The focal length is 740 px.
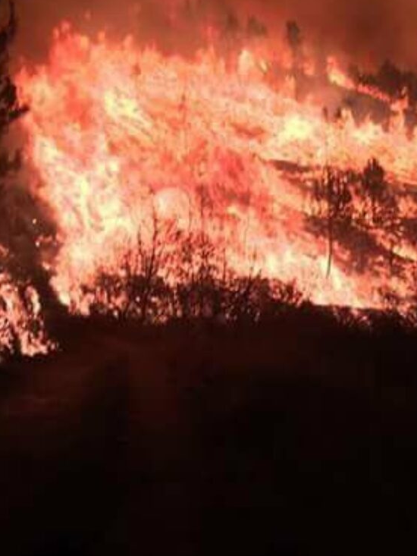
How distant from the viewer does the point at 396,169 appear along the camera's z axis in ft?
214

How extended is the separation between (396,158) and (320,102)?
28.1 feet

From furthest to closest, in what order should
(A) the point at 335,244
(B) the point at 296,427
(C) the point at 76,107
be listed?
(A) the point at 335,244
(C) the point at 76,107
(B) the point at 296,427

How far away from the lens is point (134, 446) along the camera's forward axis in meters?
11.0

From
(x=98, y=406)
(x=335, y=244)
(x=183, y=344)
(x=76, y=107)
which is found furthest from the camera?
(x=335, y=244)

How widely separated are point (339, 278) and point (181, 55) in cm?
2204

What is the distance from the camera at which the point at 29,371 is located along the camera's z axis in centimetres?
1700

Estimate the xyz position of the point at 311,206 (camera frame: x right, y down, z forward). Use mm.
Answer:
(7605, -5233, 54386)

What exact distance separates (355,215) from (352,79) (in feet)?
83.2

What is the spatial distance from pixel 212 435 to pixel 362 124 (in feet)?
198

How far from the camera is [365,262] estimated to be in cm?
5214

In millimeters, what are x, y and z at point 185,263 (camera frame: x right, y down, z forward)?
(-1234, -768, 39712)

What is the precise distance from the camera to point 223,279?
37.0m

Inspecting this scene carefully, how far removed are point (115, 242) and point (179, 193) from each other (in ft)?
29.2

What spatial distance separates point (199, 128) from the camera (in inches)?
2040

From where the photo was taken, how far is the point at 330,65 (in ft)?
241

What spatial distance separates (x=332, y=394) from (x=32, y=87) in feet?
99.9

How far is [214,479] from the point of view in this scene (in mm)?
9286

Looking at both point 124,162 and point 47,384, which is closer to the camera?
point 47,384

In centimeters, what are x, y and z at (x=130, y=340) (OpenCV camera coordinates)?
(-285, 226, 2697)

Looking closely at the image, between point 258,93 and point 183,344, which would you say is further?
point 258,93

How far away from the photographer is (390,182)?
206 feet

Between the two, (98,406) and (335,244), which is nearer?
(98,406)
